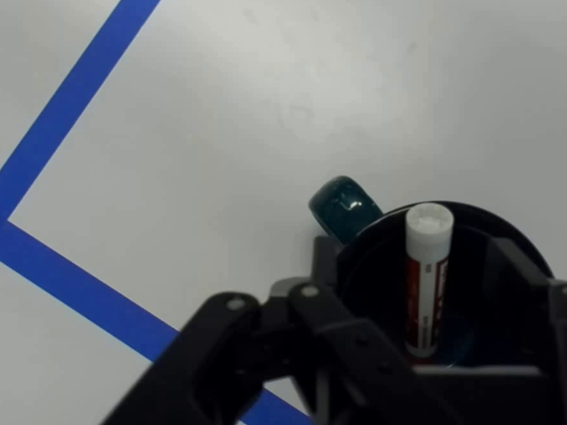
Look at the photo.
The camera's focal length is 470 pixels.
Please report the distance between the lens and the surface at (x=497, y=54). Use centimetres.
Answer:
29.2
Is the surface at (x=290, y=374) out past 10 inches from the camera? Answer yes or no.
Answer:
No.
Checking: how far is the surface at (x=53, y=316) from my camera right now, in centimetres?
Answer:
30.7
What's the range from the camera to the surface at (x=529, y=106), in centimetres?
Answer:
28.5
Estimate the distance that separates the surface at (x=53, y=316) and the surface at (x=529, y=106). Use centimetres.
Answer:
32.7
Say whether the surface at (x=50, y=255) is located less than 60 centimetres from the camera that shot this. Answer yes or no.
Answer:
Yes.
